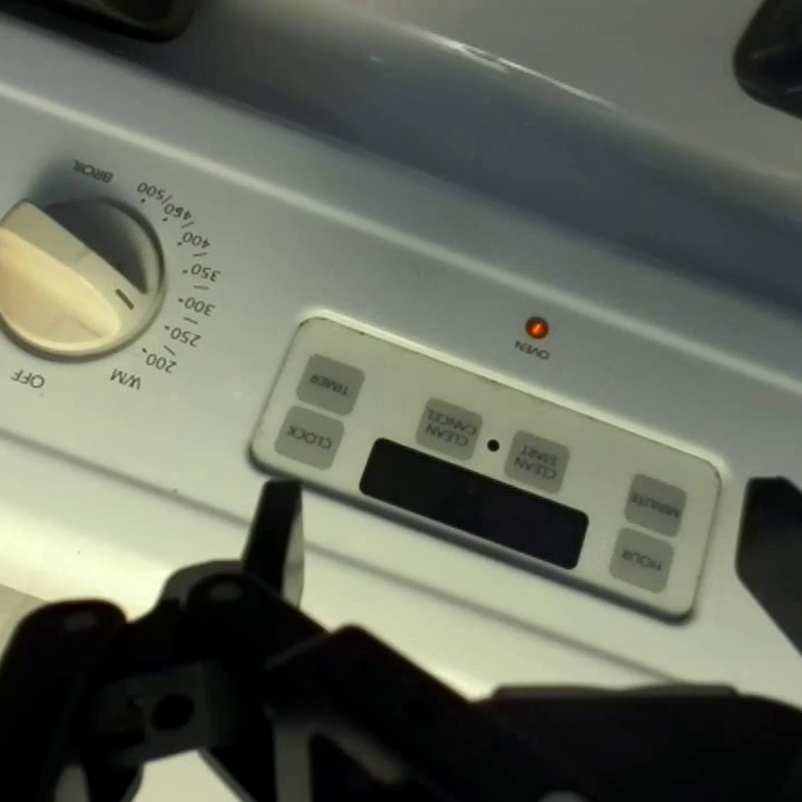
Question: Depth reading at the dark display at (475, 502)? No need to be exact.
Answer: 25cm

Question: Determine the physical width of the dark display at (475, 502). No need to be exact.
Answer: 2cm

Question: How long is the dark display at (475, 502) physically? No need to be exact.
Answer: 7cm

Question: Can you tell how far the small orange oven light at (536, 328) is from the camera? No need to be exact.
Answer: 27cm

